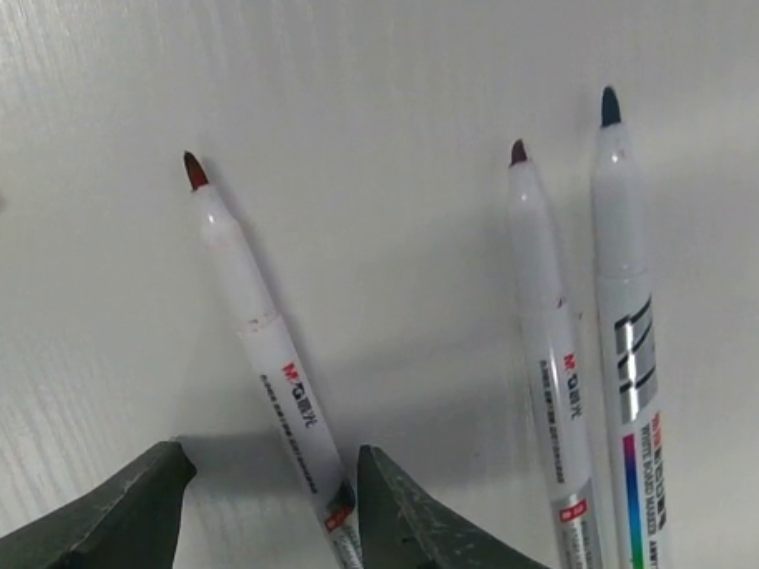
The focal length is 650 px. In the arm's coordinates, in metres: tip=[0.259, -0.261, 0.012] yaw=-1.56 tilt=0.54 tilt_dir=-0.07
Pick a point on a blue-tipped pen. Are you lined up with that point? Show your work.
Blue-tipped pen: at (628, 342)
Spot straight below the gripper: (300, 460)
Gap right in the image ≈ 0.068 m
Gap up in the image ≈ 0.029 m
Image right, in the arm's axes = (cos(yaw), sin(yaw)) = (cos(-1.56), sin(-1.56)) = (0.011, -1.000)
Image up, in the arm's axes = (-sin(yaw), cos(yaw)) = (1.000, 0.011)
Move = gap right * image right + gap up * image up = 0.068 * (0.011, -1.000) + 0.029 * (1.000, 0.011) = (0.030, -0.068) m
New position = tip + move = (0.259, -0.261) + (0.030, -0.068) = (0.289, -0.329) m
Distance to move = sqrt(0.030^2 + (-0.068)^2) = 0.074 m
Lined up (within 0.02 m)? 0.074 >= 0.02, so no
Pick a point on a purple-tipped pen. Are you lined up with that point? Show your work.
Purple-tipped pen: at (547, 359)
Spot straight below the gripper: (300, 460)
Gap right in the image ≈ 0.052 m
Gap up in the image ≈ 0.025 m
Image right, in the arm's axes = (cos(yaw), sin(yaw)) = (cos(-1.56), sin(-1.56)) = (0.011, -1.000)
Image up, in the arm's axes = (-sin(yaw), cos(yaw)) = (1.000, 0.011)
Move = gap right * image right + gap up * image up = 0.052 * (0.011, -1.000) + 0.025 * (1.000, 0.011) = (0.026, -0.052) m
New position = tip + move = (0.259, -0.261) + (0.026, -0.052) = (0.285, -0.313) m
Distance to move = sqrt(0.026^2 + (-0.052)^2) = 0.058 m
Lined up (within 0.02 m)? 0.058 >= 0.02, so no
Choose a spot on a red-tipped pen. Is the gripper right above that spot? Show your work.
Red-tipped pen: at (264, 352)
Spot straight below the gripper: (300, 460)
Gap right in the image ≈ -0.008 m
Gap up in the image ≈ 0.026 m
Image right, in the arm's axes = (cos(yaw), sin(yaw)) = (cos(-1.56), sin(-1.56)) = (0.011, -1.000)
Image up, in the arm's axes = (-sin(yaw), cos(yaw)) = (1.000, 0.011)
Move = gap right * image right + gap up * image up = -0.008 * (0.011, -1.000) + 0.026 * (1.000, 0.011) = (0.026, 0.008) m
New position = tip + move = (0.259, -0.261) + (0.026, 0.008) = (0.285, -0.253) m
Distance to move = sqrt(0.026^2 + 0.008^2) = 0.027 m
Lined up (within 0.02 m)? 0.027 >= 0.02, so no
